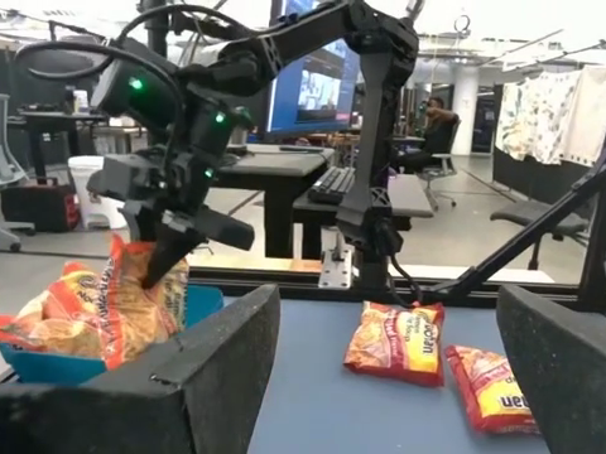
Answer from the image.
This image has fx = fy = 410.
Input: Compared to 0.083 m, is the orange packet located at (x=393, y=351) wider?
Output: Yep
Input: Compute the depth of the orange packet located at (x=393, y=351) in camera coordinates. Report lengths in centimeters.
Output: 46.7
